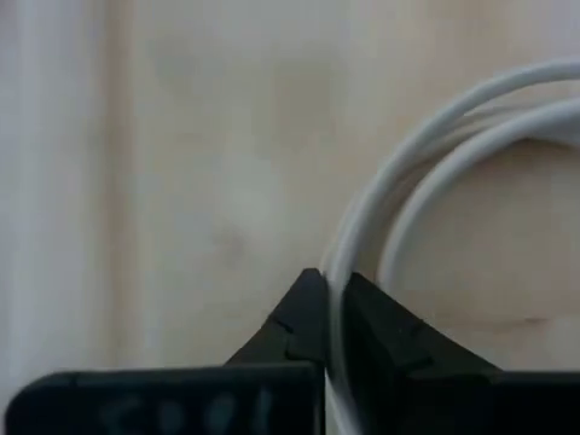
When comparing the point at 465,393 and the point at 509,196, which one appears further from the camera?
the point at 509,196

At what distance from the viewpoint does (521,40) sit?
0.115 m

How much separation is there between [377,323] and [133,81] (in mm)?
103

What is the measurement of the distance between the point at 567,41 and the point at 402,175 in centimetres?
6.6

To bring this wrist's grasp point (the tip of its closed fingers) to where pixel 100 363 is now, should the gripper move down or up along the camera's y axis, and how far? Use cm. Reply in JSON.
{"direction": "down", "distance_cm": 1.9}

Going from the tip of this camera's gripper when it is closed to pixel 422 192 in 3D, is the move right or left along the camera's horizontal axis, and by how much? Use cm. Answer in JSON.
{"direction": "right", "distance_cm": 2.3}

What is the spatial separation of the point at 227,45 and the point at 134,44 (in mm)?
30

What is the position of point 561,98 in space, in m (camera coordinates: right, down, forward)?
(0.080, -0.035, 0.112)

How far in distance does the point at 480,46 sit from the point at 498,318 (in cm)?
8.0

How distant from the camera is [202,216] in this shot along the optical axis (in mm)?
113

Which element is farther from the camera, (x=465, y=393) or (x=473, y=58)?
(x=473, y=58)

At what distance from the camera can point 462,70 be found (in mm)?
115

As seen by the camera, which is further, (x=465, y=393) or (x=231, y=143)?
(x=231, y=143)

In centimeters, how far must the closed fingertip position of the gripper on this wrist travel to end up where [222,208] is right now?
4.0

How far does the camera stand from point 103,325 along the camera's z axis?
109mm

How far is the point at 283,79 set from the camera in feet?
0.391

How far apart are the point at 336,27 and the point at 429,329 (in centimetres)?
9.5

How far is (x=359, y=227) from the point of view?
0.104 meters

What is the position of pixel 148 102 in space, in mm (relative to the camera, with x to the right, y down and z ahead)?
(-43, -35, 121)

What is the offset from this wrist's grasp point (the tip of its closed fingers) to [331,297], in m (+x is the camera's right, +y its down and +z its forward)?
(-0.004, -0.001, -0.017)

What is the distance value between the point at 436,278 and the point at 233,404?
0.084 metres

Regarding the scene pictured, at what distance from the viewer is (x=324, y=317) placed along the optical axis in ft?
0.260

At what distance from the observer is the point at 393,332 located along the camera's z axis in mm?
70

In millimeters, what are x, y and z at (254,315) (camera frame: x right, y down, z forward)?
(-10, 27, 106)

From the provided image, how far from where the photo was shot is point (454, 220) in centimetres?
10.9
